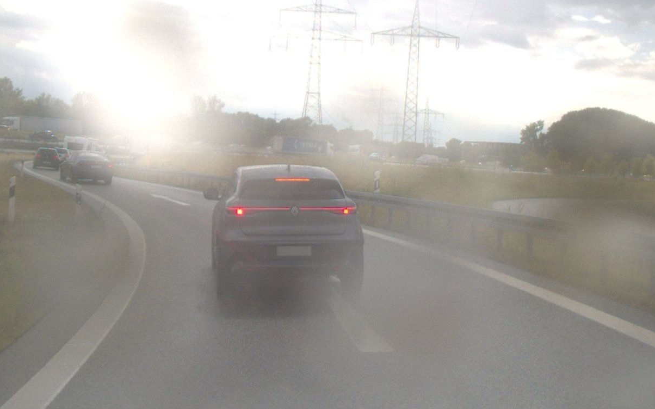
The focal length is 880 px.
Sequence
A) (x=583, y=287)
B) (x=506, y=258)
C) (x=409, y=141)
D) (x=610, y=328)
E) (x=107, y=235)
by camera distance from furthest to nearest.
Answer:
(x=409, y=141) > (x=107, y=235) > (x=506, y=258) > (x=583, y=287) > (x=610, y=328)

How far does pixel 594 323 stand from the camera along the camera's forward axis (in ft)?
28.5

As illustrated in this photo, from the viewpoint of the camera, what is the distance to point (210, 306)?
30.9 feet

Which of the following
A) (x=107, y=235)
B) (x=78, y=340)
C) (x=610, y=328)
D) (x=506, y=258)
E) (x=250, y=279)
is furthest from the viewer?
(x=107, y=235)

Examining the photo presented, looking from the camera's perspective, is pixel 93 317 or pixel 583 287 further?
pixel 583 287

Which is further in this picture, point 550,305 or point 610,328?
point 550,305

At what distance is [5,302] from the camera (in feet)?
30.0

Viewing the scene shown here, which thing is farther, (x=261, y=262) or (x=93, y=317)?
(x=261, y=262)

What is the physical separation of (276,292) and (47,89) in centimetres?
2786

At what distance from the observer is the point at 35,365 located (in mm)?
7021

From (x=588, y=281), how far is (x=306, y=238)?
4325mm

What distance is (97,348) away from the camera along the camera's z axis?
7.65 meters

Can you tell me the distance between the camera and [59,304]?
33.6 ft

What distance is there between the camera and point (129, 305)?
9891mm

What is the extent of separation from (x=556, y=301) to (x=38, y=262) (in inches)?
305

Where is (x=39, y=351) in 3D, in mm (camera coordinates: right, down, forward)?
(-2439, 1183, 7505)

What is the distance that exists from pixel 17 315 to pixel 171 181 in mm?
39714

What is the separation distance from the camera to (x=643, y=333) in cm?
820

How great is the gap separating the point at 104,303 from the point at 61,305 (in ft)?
2.62

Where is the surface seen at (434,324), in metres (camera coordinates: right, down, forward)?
(1.03, 1.11, 8.51)

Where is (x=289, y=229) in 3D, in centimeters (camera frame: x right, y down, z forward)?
(-41, 26, 952)

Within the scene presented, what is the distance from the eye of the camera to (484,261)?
13.9 m

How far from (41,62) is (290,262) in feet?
92.5
